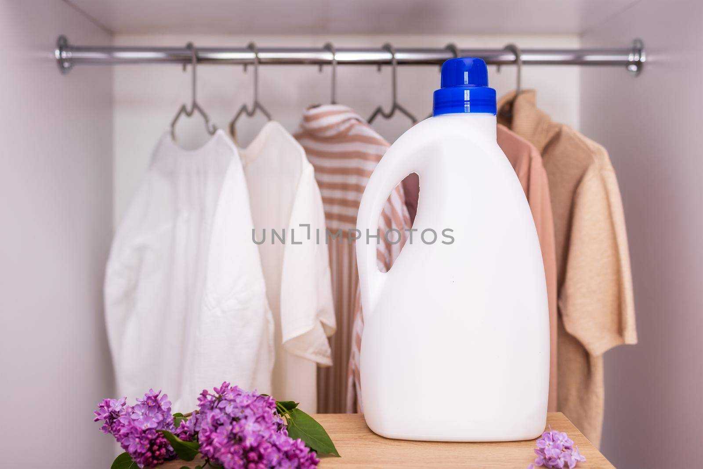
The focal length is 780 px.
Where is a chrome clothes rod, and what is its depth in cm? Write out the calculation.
Position in the image: (342, 57)
Endpoints: (55, 52), (641, 57)
Span in pixels = √((641 - 55)² + (57 - 52)²) = 586 px
Physical span ≈ 74.8 cm
Distance = focal length · physical span / span in pixels = 780 · 74.8 / 586 = 99.6 cm
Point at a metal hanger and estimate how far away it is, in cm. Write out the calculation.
Position in the image: (193, 99)
Endpoints: (175, 138), (191, 42)
Span in pixels = √((191 - 175)² + (138 - 42)²) = 97 px
Physical span ≈ 12.8 cm
Distance = focal length · physical span / span in pixels = 780 · 12.8 / 97 = 102.9 cm
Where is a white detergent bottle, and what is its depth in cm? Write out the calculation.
Position in the image: (455, 282)
Endpoints: (452, 60), (455, 440)
Span in pixels = √((455 - 452)² + (440 - 60)²) = 380 px
Physical span ≈ 35.5 cm
Distance = focal length · physical span / span in pixels = 780 · 35.5 / 380 = 72.9 cm
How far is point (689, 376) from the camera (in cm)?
95.5
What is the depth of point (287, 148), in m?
1.011
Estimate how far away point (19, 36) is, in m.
0.925
